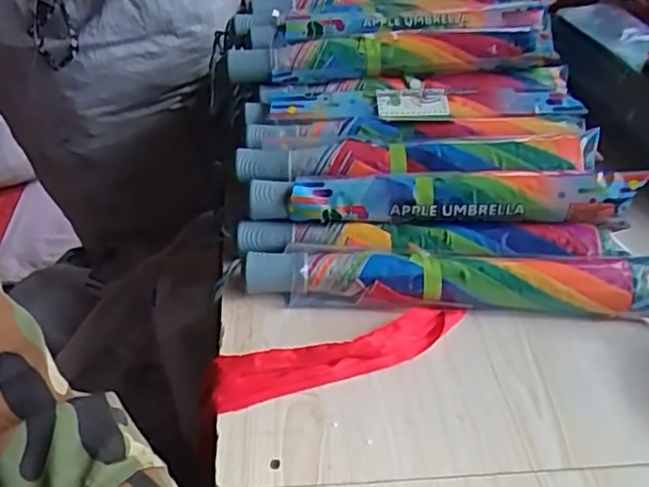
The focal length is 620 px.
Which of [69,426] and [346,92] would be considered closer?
[69,426]

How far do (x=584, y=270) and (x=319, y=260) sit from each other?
0.232m

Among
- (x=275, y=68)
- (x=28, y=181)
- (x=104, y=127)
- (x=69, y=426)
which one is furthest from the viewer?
(x=28, y=181)

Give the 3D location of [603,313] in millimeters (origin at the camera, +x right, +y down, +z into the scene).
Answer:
(245, 62, 555)

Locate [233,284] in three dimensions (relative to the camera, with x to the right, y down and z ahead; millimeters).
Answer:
(-83, 37, 566)

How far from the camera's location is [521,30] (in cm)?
71.5

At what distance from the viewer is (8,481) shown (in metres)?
0.319

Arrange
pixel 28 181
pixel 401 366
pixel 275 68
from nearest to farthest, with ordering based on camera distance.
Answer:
1. pixel 401 366
2. pixel 275 68
3. pixel 28 181

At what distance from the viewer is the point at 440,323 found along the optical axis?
0.542 meters

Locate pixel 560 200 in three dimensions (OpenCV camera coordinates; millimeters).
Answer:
(212, -38, 569)

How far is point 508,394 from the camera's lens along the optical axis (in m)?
0.501

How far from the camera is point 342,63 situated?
68.4cm

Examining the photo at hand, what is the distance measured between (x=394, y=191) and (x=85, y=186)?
60.4 centimetres

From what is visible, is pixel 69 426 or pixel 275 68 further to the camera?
pixel 275 68

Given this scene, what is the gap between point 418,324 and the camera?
0.527 m

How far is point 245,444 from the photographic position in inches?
18.23

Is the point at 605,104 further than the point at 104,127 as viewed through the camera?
No

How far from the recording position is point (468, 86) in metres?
0.699

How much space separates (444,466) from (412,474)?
0.024 metres

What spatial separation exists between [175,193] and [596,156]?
58.8 centimetres

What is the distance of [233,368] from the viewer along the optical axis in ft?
1.643

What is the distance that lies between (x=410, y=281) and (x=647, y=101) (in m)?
0.356

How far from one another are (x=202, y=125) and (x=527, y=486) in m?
0.670
